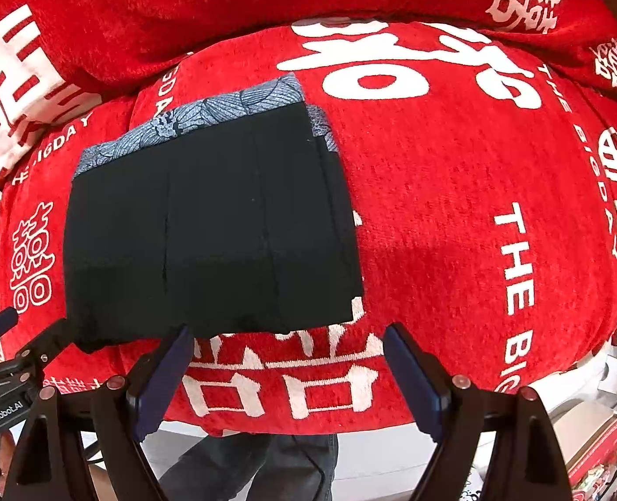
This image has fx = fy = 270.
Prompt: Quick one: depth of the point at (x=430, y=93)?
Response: The depth is 239 mm.

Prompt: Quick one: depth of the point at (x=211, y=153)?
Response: The depth is 178 mm.

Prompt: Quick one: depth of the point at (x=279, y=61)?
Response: The depth is 270 mm.

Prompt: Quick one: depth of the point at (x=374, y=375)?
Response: The depth is 222 mm.

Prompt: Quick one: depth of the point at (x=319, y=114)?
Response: The depth is 210 mm.

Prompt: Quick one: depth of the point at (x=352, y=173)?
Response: The depth is 234 mm.

